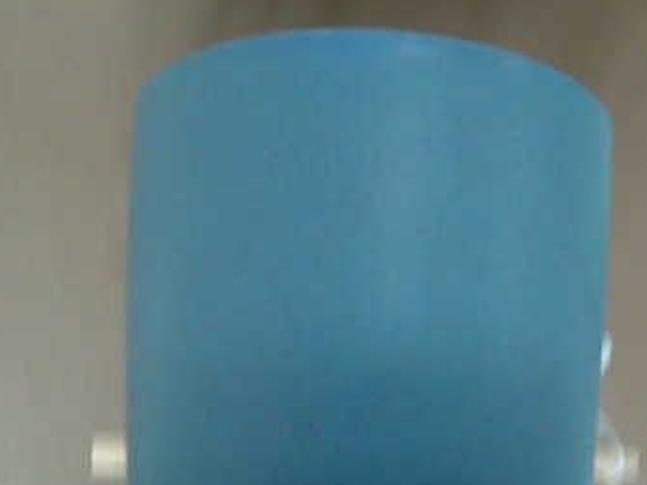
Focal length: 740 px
Prompt: Who is nearer to the camera, the light-blue cup near (369, 394) or the point at (50, 90)?
Response: The light-blue cup near (369, 394).

Prompt: Using depth, how far is the point at (208, 224) from the point at (287, 157)? A rough figure will do.
Response: About 0.01 m.

Prompt: What distance separates the point at (525, 438) from the light-blue cup near (369, 394)? A rough figure will do.
Response: About 0.02 m.

Prompt: Depth ordering question: the point at (37, 83) in front of the point at (208, 224) relative to the camera? Reply YES or NO.
Response: NO.

Prompt: depth from camera for the point at (552, 342)
A rough figure will do.
Response: About 0.08 m.

Prompt: what depth is the point at (289, 386) at
A rough figure will do.
Response: About 0.08 m.

Prompt: Is the camera more than 0.052 m away from the point at (525, 438)? Reply YES or NO.
Response: YES.

